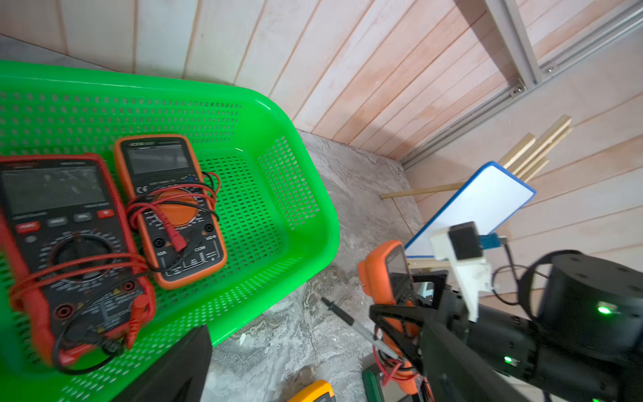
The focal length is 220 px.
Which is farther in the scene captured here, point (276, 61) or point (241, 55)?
point (276, 61)

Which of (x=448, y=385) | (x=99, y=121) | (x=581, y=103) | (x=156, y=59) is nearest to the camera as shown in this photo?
(x=448, y=385)

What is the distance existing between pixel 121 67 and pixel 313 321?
462mm

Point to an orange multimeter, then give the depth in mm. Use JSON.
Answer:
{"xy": [170, 208], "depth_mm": 250}

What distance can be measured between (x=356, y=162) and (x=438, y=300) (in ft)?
1.34

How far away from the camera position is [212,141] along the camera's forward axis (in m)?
0.35

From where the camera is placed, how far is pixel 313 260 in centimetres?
29.4

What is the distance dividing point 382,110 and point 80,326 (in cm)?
60.5

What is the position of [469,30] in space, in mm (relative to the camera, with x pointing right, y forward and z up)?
(293, 429, 313)

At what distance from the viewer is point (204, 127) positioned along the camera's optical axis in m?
0.33

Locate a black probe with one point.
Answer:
(343, 316)

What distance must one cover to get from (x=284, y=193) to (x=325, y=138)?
247mm

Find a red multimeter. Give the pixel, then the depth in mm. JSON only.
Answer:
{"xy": [69, 244], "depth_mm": 187}

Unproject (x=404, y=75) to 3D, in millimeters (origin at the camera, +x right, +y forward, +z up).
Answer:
(191, 486, 263)

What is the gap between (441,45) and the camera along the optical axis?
1.458ft

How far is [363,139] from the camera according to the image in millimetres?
645

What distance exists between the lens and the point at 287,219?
384mm

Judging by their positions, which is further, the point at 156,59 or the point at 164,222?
the point at 156,59

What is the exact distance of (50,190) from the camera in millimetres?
194

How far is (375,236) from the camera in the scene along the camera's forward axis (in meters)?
0.54
